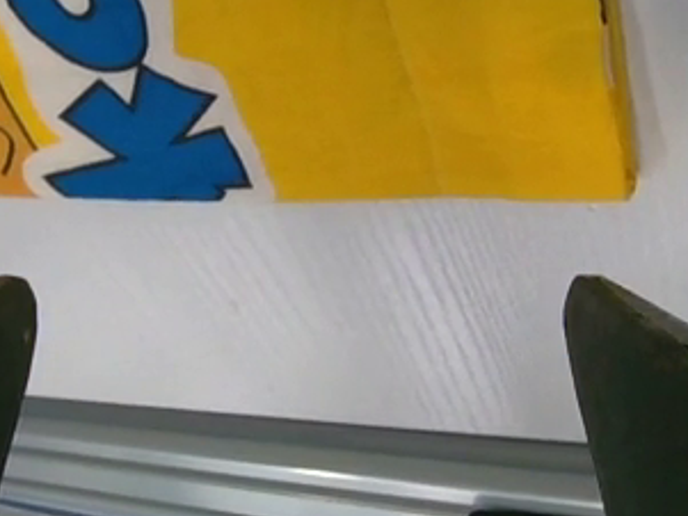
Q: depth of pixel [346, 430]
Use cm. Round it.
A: 32 cm
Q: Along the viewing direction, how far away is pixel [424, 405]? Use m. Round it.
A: 0.29 m
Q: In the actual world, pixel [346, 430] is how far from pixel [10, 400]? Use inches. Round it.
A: 8 in
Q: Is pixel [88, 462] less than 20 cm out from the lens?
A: No
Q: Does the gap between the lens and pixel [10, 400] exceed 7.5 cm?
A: Yes
